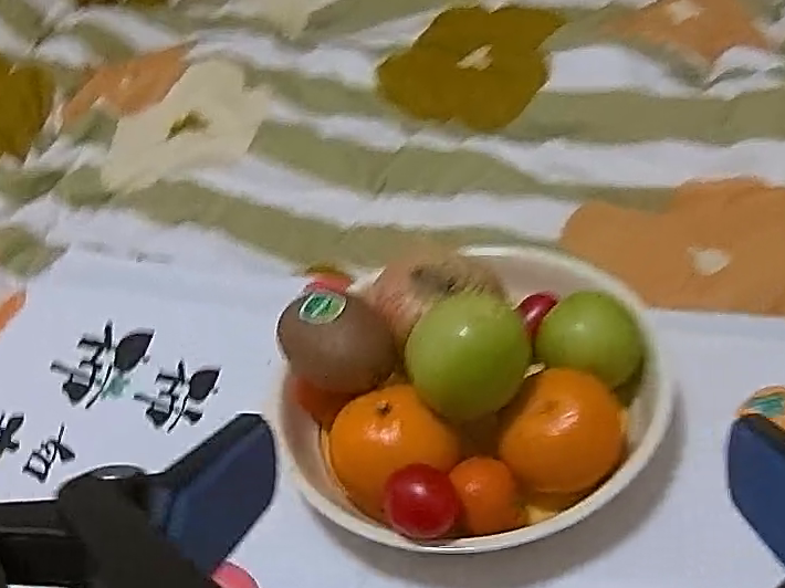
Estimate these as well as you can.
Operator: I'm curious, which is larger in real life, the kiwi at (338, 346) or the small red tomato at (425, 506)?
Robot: The kiwi.
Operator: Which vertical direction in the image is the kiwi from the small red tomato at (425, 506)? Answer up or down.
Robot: Up.
